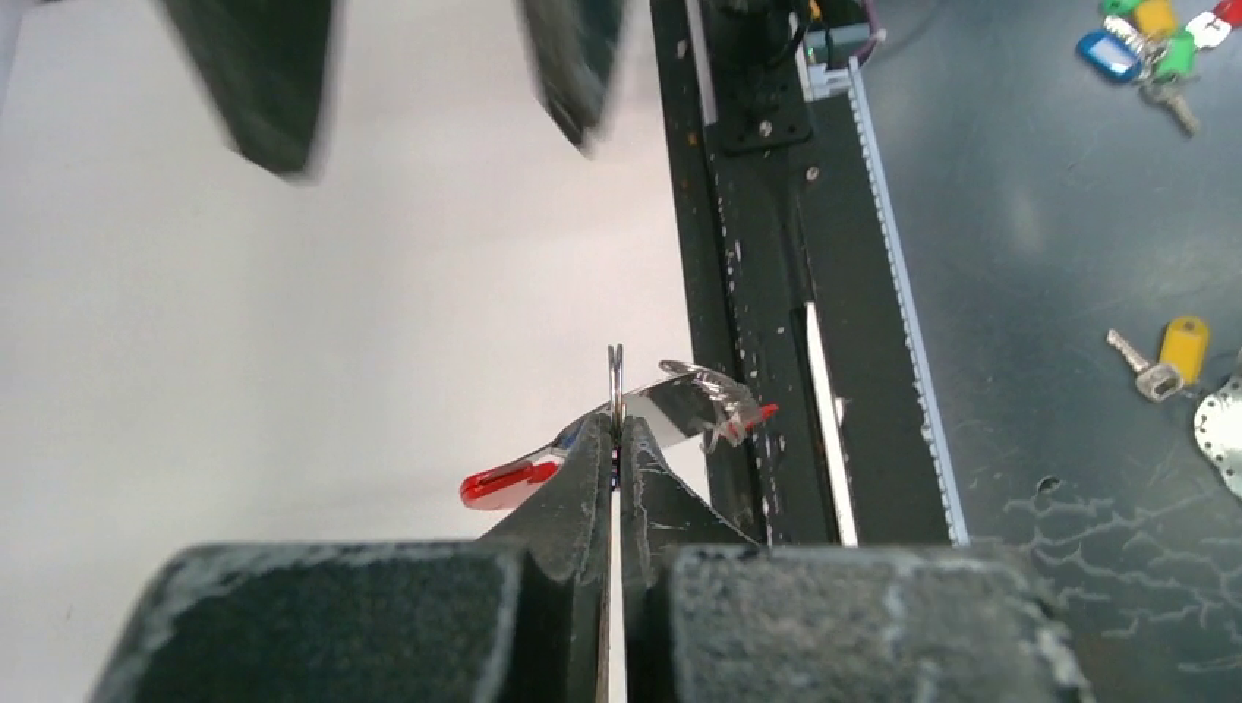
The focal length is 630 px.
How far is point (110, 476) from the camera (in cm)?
53.6
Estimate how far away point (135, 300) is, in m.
0.582
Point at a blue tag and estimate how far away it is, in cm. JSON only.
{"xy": [1106, 51], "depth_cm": 47.3}
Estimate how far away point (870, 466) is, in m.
0.430
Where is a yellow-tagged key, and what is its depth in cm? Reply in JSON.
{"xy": [1184, 350], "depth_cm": 41.2}
